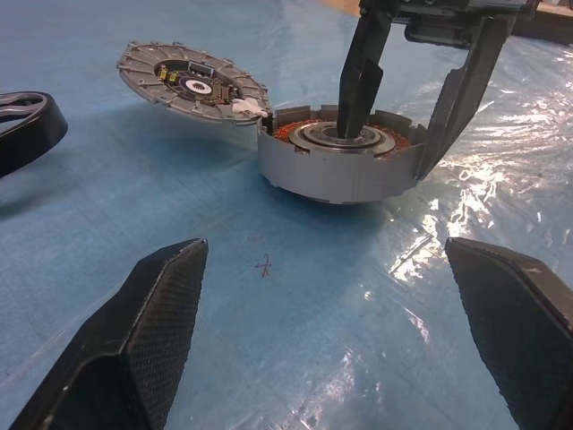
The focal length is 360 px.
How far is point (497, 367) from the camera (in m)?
0.079
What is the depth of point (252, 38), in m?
0.394
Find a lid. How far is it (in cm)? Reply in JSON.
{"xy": [200, 85], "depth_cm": 21.5}
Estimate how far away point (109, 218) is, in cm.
17.2
